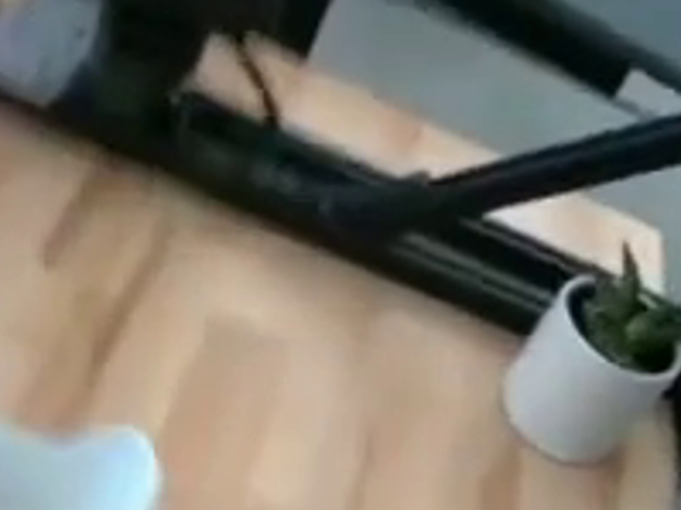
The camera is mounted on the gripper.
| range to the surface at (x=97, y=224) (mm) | 589 |
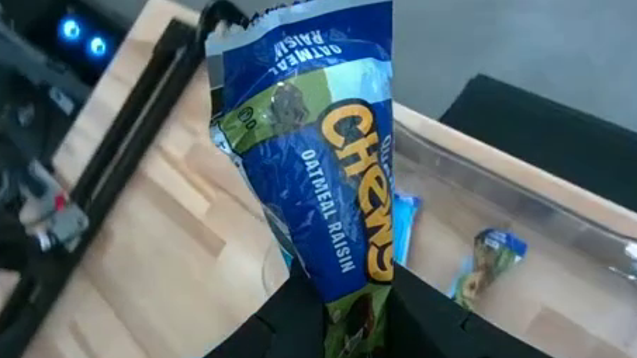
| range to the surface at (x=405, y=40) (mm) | 1515 |
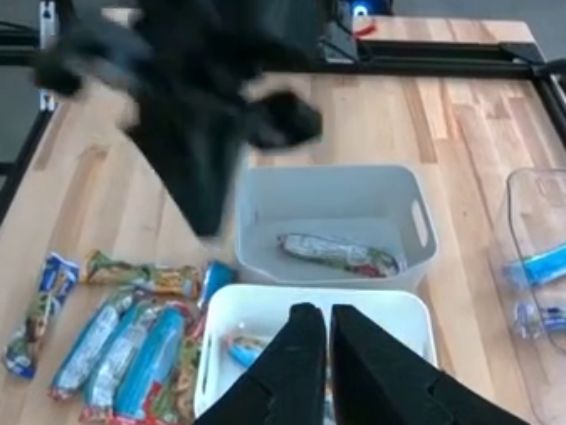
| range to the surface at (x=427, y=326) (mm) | 476 |
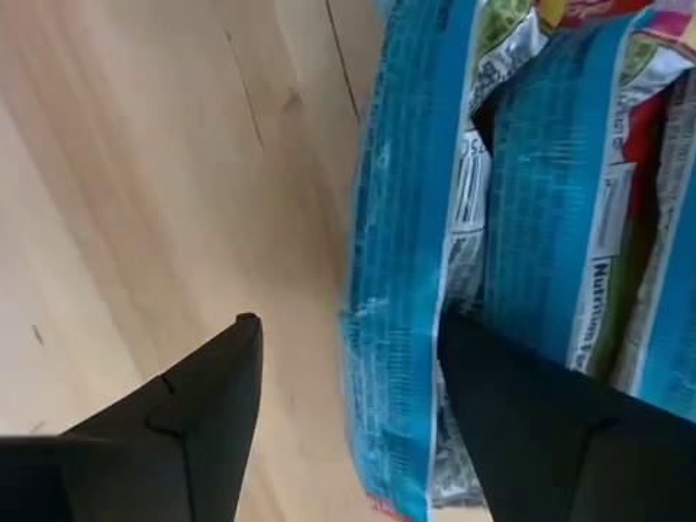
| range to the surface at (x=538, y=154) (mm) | 81 |
